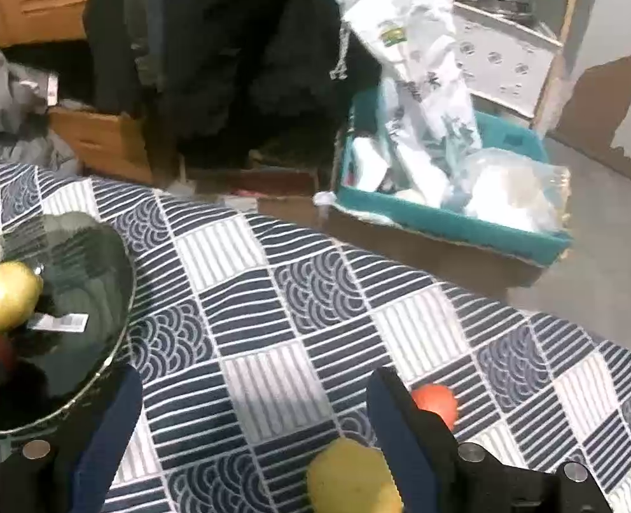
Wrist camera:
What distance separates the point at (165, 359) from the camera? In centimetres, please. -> The camera is 29.6 cm from the point at (165, 359).
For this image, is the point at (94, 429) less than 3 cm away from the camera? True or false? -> False.
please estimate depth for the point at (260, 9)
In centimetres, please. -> Close to 47.9 cm.
